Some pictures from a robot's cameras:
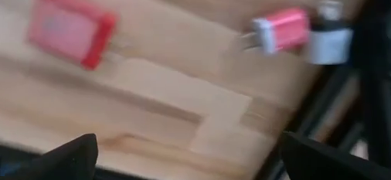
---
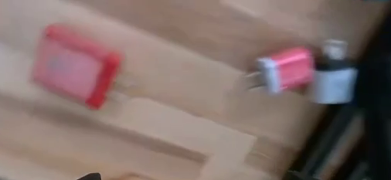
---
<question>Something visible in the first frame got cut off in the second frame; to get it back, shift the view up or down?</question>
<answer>down</answer>
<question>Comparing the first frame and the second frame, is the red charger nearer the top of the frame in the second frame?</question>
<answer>no</answer>
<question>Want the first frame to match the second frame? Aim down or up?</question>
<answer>up</answer>
